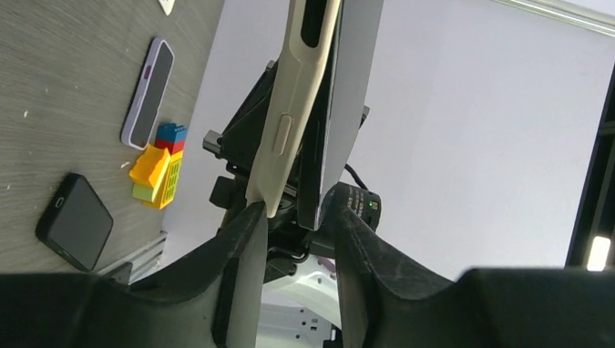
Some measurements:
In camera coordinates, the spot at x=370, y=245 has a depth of 0.097 m.
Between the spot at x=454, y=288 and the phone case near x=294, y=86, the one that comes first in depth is the spot at x=454, y=288.
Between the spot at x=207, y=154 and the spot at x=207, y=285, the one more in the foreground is the spot at x=207, y=285.
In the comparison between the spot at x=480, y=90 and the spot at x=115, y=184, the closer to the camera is the spot at x=115, y=184.
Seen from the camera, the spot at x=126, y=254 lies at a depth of 0.654 m.
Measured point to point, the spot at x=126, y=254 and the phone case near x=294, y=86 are 0.645 m apart.
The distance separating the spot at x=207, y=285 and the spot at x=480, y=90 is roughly 0.968 m.
